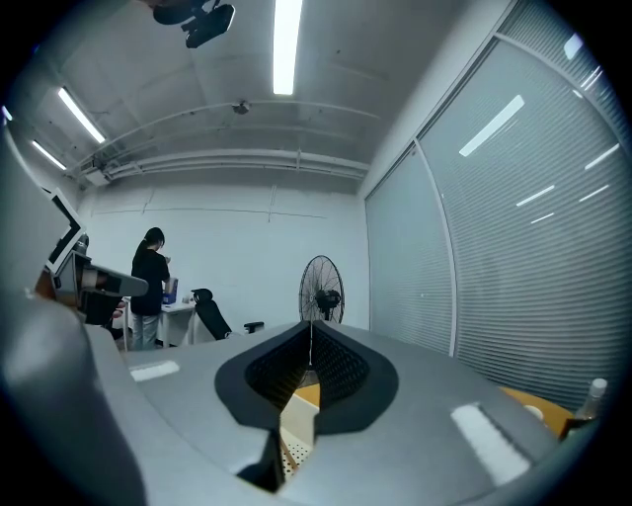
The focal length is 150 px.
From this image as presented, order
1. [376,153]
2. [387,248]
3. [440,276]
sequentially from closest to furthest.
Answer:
[440,276] → [387,248] → [376,153]

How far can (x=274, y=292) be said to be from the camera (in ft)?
5.737

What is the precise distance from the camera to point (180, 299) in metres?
1.512

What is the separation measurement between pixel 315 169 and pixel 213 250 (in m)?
1.730

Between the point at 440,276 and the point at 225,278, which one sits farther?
the point at 225,278

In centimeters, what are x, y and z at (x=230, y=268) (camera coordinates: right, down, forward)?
(-107.2, 22.9, 174.8)

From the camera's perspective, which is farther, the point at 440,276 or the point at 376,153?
the point at 376,153

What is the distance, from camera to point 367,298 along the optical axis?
5.473ft

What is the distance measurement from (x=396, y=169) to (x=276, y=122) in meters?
1.775

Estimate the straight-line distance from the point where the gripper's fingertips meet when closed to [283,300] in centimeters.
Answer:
176.2

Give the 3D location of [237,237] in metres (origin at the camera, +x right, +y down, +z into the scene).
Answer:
(-1.029, -0.169, 1.854)

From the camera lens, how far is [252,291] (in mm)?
1717

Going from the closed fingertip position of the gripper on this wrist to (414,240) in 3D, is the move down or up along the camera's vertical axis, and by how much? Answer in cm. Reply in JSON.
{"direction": "up", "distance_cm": 12.9}

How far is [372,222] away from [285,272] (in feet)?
4.011

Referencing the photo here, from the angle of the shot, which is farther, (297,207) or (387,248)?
(297,207)

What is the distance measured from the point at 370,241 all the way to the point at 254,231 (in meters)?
1.500

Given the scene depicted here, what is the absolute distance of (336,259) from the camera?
1.941 m

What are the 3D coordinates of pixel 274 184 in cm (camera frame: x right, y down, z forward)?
(-61.9, -100.6, 212.1)

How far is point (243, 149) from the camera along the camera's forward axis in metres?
1.558

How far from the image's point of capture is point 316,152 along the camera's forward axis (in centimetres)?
206.3

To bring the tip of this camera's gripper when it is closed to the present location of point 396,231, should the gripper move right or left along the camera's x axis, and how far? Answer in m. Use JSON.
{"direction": "right", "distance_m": 0.759}

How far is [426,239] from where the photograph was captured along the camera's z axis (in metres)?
0.923

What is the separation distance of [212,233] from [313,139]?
2071mm

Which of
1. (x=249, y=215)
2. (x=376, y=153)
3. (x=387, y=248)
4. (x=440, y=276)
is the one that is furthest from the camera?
(x=249, y=215)

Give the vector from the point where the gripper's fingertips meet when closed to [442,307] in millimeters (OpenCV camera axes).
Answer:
(804, 305, 618)

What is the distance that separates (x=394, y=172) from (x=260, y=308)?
83.25 inches

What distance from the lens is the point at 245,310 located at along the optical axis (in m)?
1.648
